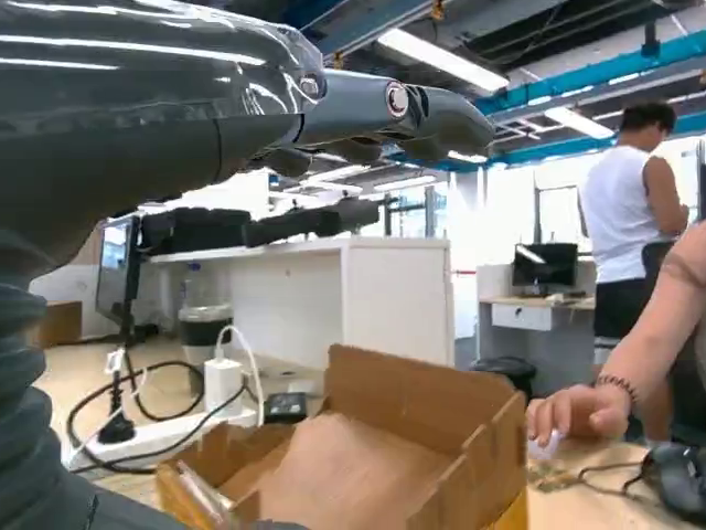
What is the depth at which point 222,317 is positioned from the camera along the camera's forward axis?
0.806 metres

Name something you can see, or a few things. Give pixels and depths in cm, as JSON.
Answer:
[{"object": "box", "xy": [410, 403], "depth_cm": 35.5}]

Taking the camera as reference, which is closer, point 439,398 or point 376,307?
point 439,398

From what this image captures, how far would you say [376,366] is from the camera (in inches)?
15.18

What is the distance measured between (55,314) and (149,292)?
1.006ft

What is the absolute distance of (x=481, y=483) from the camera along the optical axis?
0.847 feet

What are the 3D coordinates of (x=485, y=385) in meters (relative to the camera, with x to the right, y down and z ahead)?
(0.086, 0.078, 0.300)

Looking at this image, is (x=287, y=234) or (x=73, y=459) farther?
(x=287, y=234)

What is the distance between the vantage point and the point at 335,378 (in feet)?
1.401

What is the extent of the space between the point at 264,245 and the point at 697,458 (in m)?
0.610

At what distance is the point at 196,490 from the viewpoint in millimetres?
303

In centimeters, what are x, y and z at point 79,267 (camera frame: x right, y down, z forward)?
(-92.5, 1.0, 162.6)

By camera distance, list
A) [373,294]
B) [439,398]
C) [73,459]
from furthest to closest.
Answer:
[373,294], [73,459], [439,398]

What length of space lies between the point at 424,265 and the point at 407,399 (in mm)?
356

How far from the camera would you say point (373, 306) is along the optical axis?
0.635 metres

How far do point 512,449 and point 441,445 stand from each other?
2.55 inches

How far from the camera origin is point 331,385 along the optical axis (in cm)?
43.3

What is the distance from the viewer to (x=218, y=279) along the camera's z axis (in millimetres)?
1358
